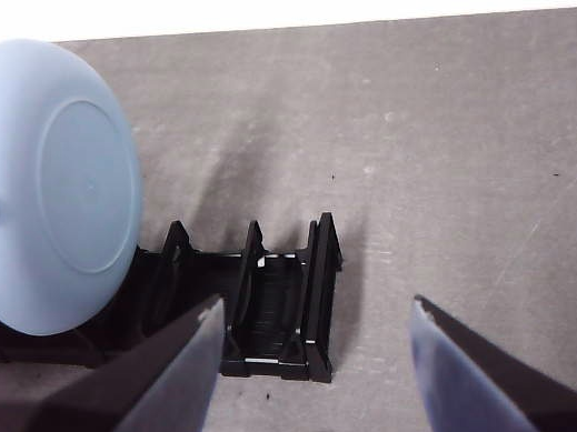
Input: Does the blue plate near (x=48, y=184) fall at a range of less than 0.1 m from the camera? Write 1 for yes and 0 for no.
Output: 0
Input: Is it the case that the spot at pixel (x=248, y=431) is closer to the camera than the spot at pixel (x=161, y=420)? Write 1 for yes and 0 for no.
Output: 0
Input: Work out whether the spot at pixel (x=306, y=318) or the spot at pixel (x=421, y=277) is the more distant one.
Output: Comparing the spot at pixel (x=306, y=318) with the spot at pixel (x=421, y=277), the object at greater depth is the spot at pixel (x=421, y=277).
